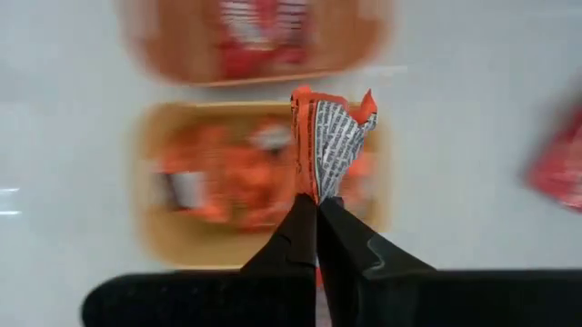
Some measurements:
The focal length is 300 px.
[INFO] distant one of pixel x=396, y=274, pixel x=418, y=35: pixel x=418, y=35
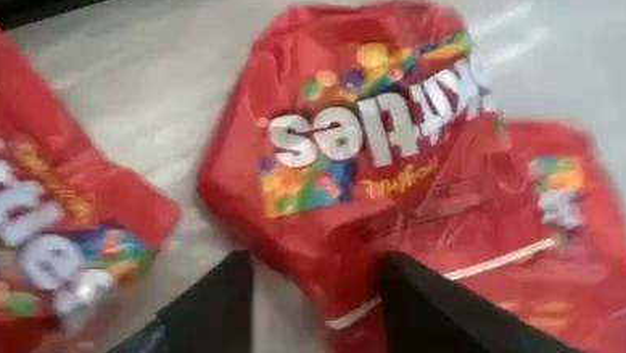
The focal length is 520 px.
[INFO] distant one of pixel x=24, y=28, pixel x=23, y=211: pixel x=24, y=28
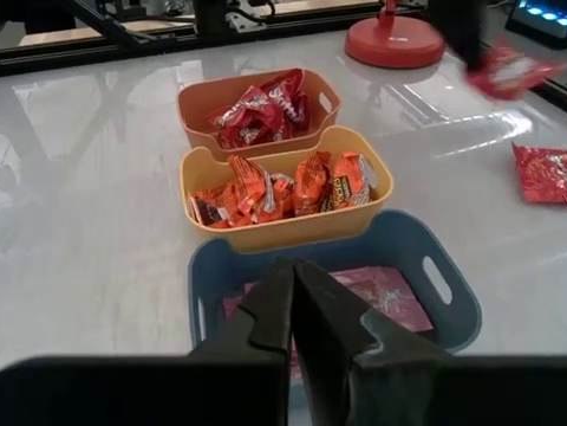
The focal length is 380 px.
[INFO] distant one of pixel x=1, y=28, pixel x=538, y=148: pixel x=1, y=28
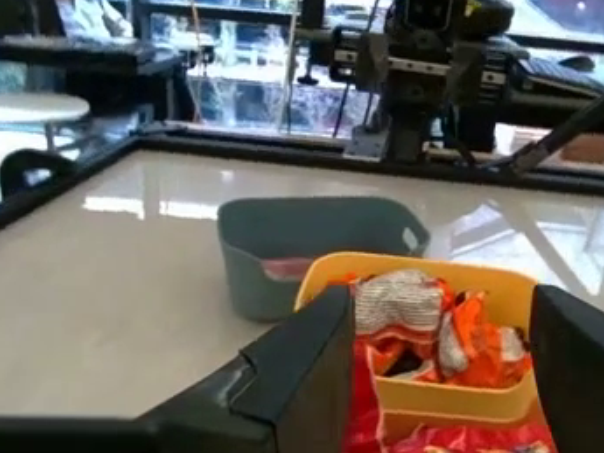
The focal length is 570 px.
[INFO] distant one of pixel x=499, y=301, pixel x=284, y=333: pixel x=499, y=301
